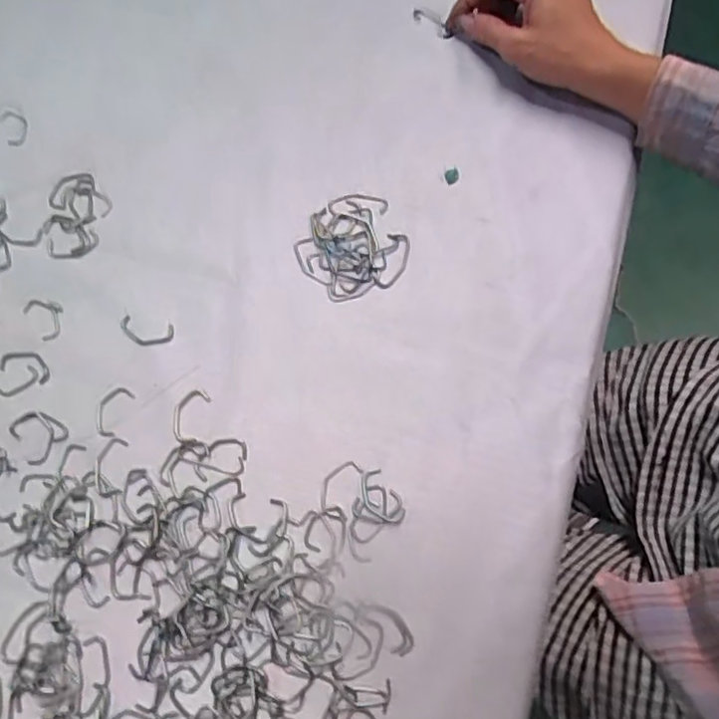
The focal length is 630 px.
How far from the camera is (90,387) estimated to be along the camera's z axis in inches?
16.28

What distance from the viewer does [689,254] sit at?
4.143ft

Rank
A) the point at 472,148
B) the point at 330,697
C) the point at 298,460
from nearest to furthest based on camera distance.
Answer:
the point at 330,697 < the point at 298,460 < the point at 472,148

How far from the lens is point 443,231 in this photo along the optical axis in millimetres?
438

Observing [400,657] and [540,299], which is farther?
[540,299]

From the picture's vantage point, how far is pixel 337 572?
1.232 ft

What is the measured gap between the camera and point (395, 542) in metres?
0.381

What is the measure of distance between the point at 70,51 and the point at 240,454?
33.2 centimetres

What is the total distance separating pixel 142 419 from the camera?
406 millimetres

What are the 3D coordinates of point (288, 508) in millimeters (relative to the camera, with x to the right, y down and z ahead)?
(-44, 92, 388)

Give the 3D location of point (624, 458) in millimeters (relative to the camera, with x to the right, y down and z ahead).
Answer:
(211, 79, 501)

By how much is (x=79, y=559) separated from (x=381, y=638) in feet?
0.614

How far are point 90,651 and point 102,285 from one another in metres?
0.233

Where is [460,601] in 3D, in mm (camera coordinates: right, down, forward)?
(60, 143, 371)

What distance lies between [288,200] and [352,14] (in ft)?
0.551

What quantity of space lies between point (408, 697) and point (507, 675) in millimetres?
57

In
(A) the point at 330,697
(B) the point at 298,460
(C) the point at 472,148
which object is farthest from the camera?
(C) the point at 472,148

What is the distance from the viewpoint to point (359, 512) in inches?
15.19

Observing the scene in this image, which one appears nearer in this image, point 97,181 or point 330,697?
point 330,697

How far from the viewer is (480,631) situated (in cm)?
36.5

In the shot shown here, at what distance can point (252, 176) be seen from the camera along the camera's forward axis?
45.7 cm

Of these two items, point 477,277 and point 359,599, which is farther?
point 477,277

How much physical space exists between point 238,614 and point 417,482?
0.430ft
